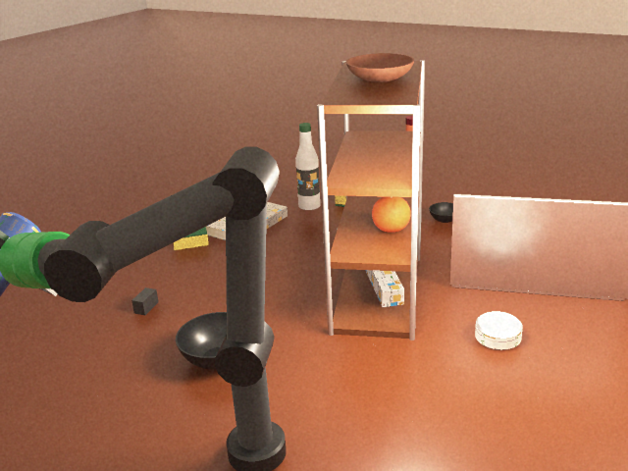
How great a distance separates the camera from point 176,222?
0.801 metres

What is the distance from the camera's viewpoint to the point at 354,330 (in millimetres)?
1322

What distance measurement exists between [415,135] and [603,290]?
567mm

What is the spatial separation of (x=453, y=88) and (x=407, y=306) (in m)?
1.715

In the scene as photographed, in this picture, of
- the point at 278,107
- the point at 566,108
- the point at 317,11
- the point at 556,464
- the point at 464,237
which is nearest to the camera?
the point at 556,464

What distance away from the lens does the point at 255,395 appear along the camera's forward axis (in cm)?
97.7

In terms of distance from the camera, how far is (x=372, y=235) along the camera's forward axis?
4.421 ft

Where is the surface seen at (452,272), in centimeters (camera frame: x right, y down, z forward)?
(29.3, 7.8, 144.4)

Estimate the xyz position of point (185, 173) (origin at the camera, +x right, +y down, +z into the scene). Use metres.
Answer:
(-0.402, -0.196, 2.150)

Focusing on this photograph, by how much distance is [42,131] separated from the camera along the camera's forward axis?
2.612 metres

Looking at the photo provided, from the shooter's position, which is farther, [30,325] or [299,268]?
[299,268]

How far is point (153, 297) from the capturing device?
1.451 meters

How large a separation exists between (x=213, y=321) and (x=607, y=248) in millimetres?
778

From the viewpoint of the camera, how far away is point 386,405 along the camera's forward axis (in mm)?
1145

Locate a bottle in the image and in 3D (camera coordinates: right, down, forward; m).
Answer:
(307, 171), at (-0.017, -0.170, 1.807)

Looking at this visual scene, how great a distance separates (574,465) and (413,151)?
54.1 centimetres

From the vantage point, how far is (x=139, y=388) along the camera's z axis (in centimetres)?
121.8

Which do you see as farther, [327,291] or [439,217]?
[439,217]
